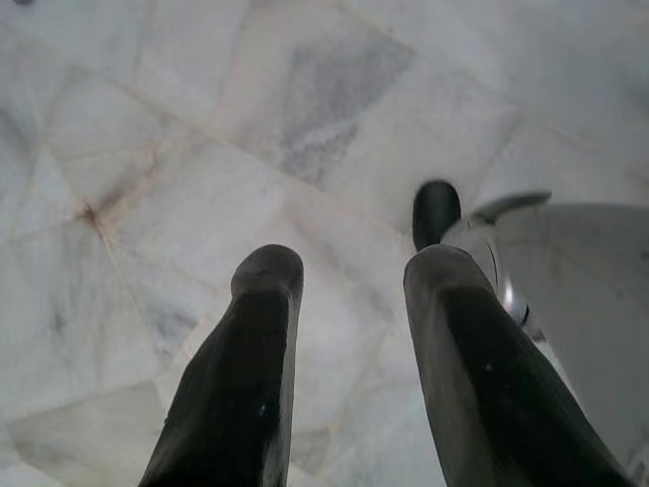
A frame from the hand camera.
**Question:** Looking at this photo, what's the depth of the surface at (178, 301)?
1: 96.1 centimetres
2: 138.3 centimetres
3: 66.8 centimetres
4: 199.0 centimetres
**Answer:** 3

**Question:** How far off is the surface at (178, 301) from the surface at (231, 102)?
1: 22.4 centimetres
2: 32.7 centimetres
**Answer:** 2

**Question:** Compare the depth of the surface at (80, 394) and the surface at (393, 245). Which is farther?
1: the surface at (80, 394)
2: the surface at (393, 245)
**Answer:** 1

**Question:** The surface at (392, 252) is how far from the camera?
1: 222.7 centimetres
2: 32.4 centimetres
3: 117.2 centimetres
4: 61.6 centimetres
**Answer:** 4

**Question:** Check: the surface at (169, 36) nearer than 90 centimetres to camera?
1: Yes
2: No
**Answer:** 1

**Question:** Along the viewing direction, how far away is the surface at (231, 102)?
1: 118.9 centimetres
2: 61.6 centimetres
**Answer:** 2

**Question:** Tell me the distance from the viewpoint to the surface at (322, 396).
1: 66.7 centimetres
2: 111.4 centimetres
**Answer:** 1

